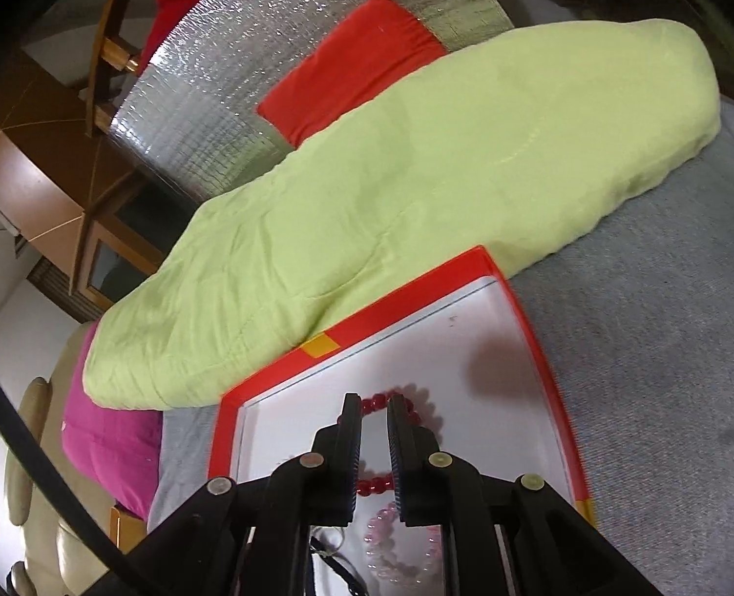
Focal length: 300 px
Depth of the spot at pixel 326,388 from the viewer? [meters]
about 0.200 m

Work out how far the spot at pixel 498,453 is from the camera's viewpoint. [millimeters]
about 109 mm

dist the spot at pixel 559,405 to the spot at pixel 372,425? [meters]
about 0.108 m

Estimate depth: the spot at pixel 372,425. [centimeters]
about 16.2 cm

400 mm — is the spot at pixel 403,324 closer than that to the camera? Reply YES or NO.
YES

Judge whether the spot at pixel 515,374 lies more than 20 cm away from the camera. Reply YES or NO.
NO

